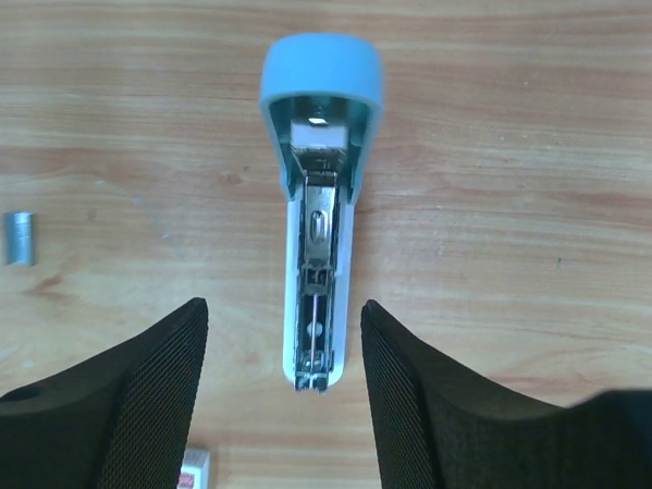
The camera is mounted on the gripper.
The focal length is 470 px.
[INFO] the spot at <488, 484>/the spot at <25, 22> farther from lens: The spot at <25, 22>.
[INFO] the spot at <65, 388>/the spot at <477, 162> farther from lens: The spot at <477, 162>.
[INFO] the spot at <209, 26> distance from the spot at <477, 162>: 0.134 m.
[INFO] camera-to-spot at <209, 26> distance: 0.204 m.
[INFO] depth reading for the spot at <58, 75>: 0.208 m.
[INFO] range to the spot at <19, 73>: 0.207 m.
